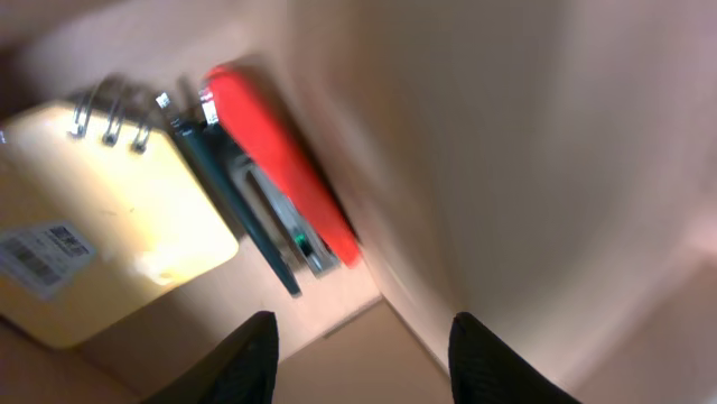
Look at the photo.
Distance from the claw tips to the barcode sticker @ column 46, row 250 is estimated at 116 mm.
